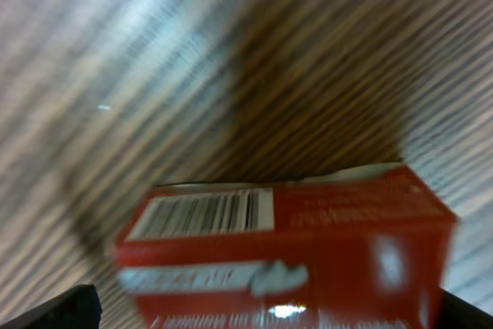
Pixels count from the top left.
Question: I want to touch the red box @ x=281, y=275. How should I move, in my own frame?
Answer: I'd say 6 mm to the right, 26 mm up and 18 mm back.

